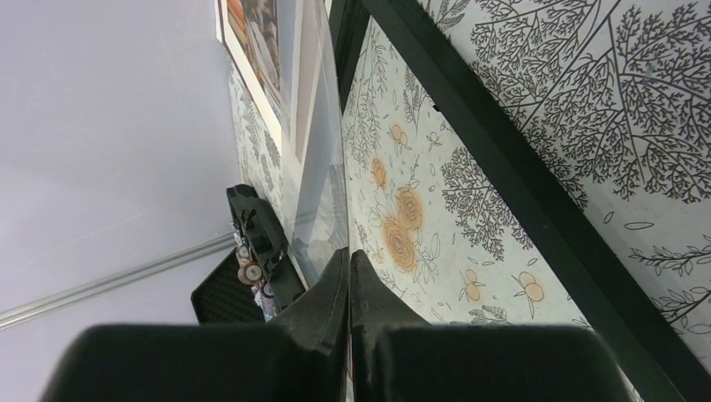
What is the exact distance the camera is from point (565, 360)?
1.22 inches

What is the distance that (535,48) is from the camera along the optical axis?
140 millimetres

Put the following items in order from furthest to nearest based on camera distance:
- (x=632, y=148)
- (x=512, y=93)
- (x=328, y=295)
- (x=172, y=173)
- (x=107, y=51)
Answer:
(x=172, y=173) > (x=107, y=51) > (x=512, y=93) > (x=632, y=148) > (x=328, y=295)

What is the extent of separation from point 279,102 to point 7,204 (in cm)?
56.2

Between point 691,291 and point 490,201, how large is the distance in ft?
0.270

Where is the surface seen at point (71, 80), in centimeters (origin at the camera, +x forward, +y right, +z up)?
(53.9, -40.6, 17.2)

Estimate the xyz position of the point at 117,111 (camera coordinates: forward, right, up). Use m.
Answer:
(0.613, -0.385, 0.145)

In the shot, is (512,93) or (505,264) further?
(505,264)

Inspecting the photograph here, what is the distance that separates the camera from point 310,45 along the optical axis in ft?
1.030

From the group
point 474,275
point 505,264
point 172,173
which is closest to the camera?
point 505,264

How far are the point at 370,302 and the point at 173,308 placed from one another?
40.45 inches

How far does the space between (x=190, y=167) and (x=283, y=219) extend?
30.3 cm

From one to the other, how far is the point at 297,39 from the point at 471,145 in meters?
0.225

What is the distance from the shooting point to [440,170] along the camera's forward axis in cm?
21.2

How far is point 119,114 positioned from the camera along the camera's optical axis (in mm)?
618

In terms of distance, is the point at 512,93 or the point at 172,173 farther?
the point at 172,173

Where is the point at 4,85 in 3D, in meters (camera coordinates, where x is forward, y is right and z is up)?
(0.502, -0.466, 0.154)

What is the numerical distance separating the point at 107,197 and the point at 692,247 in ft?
2.830

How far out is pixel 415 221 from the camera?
0.255m

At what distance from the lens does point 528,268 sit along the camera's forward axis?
176 mm

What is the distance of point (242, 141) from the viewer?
2.420ft

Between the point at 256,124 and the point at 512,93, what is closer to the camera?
the point at 512,93

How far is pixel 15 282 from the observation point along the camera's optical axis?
31.48 inches
